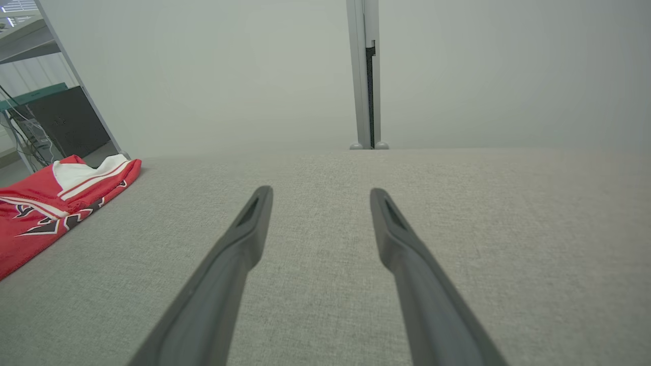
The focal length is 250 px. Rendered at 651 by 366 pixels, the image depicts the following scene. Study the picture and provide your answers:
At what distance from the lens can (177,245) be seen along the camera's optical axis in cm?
25.9

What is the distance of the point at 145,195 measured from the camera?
0.36 meters

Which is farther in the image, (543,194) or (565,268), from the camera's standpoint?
(543,194)

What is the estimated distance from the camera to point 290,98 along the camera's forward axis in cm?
67.2

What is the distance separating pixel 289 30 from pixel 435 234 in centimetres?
57.0

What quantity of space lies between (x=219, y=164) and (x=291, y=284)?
29.8 cm

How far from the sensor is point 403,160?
35.4cm

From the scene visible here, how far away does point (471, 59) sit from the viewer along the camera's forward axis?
0.52 m

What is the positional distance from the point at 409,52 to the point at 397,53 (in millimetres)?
25

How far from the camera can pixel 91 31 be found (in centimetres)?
71.2

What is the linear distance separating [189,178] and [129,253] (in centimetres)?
15.8

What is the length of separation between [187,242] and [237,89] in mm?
553

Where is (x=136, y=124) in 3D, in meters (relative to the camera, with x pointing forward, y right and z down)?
(0.877, -0.673, -0.203)

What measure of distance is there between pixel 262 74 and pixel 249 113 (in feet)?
0.41

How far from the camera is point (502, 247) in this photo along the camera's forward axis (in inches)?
7.99

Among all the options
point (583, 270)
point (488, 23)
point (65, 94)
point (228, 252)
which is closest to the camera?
point (228, 252)

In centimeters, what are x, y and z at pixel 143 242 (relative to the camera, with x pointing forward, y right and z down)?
(27.1, -20.0, 6.9)

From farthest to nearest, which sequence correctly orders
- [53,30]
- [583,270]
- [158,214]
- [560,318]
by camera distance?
[53,30] → [158,214] → [583,270] → [560,318]

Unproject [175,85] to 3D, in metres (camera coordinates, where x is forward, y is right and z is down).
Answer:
(0.744, -0.449, -0.291)

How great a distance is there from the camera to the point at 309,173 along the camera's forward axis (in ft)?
1.16

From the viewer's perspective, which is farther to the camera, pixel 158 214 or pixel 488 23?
pixel 488 23

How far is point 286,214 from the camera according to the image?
0.28 meters

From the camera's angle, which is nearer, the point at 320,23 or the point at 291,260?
the point at 291,260
